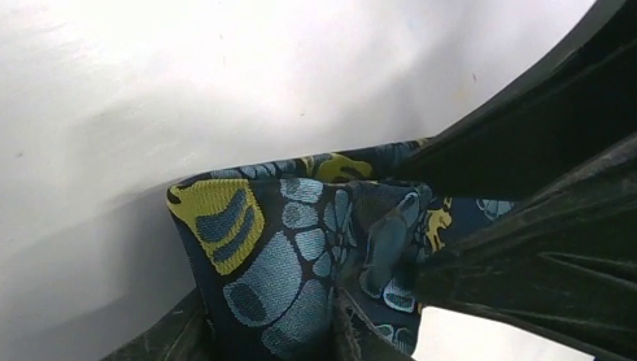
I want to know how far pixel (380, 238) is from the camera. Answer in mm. 139mm
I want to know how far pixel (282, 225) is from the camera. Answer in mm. 112mm
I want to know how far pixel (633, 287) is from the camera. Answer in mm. 151mm
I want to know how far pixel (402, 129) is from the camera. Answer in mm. 231mm
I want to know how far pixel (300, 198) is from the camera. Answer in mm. 117mm
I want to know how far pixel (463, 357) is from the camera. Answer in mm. 268mm
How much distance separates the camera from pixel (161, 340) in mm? 98mm
